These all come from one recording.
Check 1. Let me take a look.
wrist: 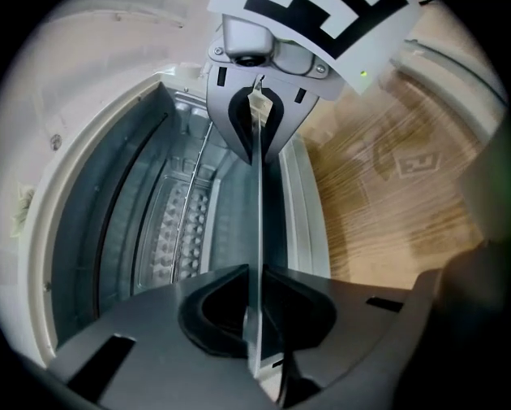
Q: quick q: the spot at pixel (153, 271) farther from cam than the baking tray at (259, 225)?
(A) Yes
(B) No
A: A
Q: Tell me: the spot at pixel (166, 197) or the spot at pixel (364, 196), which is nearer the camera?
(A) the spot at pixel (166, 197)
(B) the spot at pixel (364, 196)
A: B
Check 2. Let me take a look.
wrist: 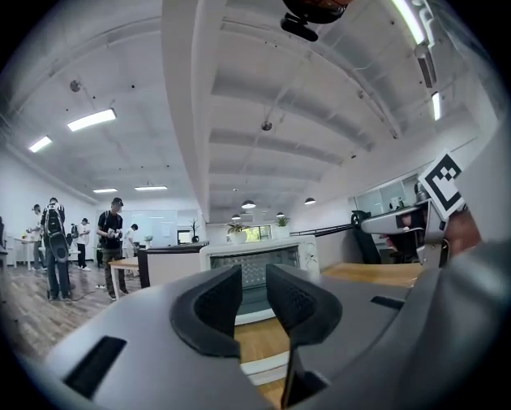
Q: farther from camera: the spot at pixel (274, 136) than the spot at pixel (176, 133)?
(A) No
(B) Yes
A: B
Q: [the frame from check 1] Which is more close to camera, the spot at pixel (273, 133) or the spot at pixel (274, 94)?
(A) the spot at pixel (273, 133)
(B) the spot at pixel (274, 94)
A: B
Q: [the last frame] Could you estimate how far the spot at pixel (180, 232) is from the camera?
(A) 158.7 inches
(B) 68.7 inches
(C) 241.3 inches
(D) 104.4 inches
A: A
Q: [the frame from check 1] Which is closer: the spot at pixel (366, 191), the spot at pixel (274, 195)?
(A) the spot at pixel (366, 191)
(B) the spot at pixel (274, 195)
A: A
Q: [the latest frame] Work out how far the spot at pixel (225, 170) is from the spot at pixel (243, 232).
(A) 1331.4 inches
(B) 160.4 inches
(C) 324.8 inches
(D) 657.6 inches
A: B
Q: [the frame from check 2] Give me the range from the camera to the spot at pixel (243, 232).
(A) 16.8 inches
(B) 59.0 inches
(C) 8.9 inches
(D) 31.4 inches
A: A
